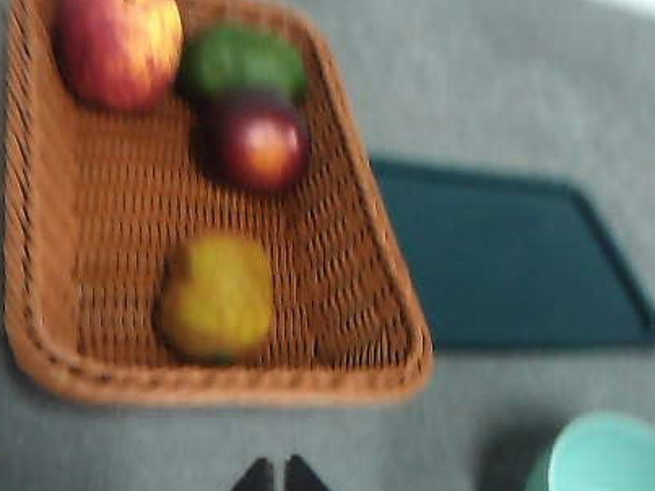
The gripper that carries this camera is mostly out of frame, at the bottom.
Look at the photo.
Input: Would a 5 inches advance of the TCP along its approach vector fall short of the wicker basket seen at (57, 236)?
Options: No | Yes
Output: Yes
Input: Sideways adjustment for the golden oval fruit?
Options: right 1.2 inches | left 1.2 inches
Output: left 1.2 inches
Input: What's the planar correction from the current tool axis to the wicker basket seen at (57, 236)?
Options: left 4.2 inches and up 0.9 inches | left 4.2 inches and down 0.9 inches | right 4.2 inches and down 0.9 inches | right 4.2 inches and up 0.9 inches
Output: left 4.2 inches and down 0.9 inches
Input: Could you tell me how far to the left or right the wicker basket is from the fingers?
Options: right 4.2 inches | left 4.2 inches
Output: left 4.2 inches
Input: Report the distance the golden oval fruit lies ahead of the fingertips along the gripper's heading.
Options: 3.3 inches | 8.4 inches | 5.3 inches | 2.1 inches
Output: 8.4 inches
